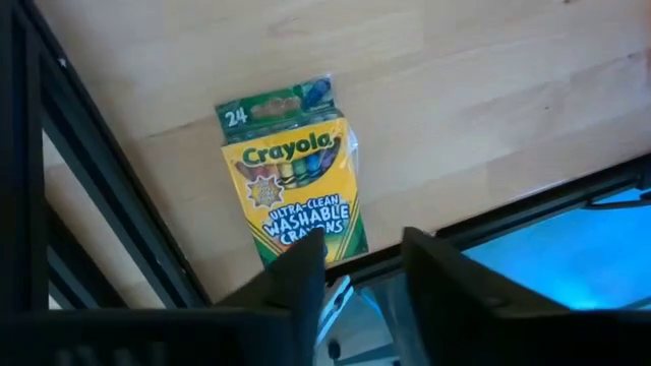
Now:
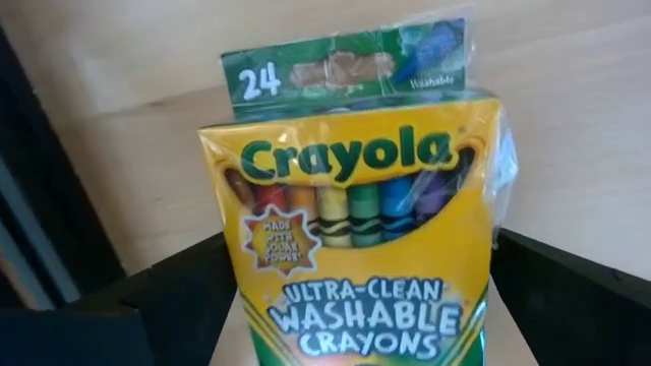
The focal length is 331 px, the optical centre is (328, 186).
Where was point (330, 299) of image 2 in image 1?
[291, 214]
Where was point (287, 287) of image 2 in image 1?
[270, 212]
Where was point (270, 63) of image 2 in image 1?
[240, 107]
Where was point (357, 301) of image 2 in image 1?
[304, 212]
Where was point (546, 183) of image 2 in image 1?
[380, 145]
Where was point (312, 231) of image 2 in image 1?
[279, 183]
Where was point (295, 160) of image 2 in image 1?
[267, 154]
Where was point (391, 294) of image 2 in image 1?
[318, 205]
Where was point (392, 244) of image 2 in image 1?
[314, 182]
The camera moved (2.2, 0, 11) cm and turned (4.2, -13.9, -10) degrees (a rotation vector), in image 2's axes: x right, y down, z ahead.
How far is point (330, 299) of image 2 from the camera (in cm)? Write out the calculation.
Same point in image 1: (291, 214)
Lens distortion: small
Corrected for the turn = (291, 214) rotated by (-4.2, 13.9, 10) degrees = (365, 239)
Disparity in y = 239 - 299 = -60 px
Pixels from centre = 239 - 186 = 53 px
Depth = (focal length · move down - pixels from centre · move ahead) / disparity = (331 · 0 - 53 · 11) / (-60) = (0 - 583) / (-60) = -583 / (-60) = 9.7 cm
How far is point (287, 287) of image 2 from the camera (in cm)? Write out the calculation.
Same point in image 1: (270, 212)
Lens distortion: small
Corrected for the turn = (270, 212) rotated by (-4.2, 13.9, 10) degrees = (345, 233)
Disparity in x = 345 - 287 = 58 px
Pixels from centre = 345 - 328 = 17 px
Depth = (focal length · move right - pixels from centre · move ahead) / disparity = (331 · 2.2 - 17 · 11) / 58 = (728.2 - 187) / 58 = 541.2 / 58 = 9.3 cm
